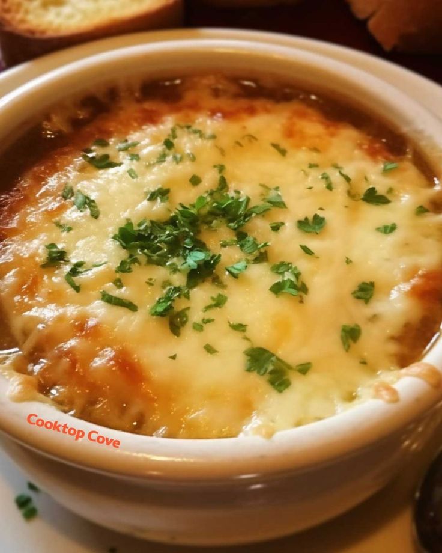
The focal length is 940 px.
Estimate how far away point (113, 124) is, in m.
0.321
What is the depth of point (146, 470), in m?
0.210
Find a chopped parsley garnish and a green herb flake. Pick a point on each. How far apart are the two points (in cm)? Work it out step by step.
Chopped parsley garnish: pixel (271, 367), depth ≈ 24.2 cm
Green herb flake: pixel (118, 301), depth ≈ 25.6 cm
Offset in the image plane ≈ 4.4 cm
Depth offset = 25.6 - 24.2 = 1.4 cm
Total distance = √(offset in the image plane² + depth offset²) = √(4.4² + 1.4²) = 4.6 cm
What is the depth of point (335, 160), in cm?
30.8
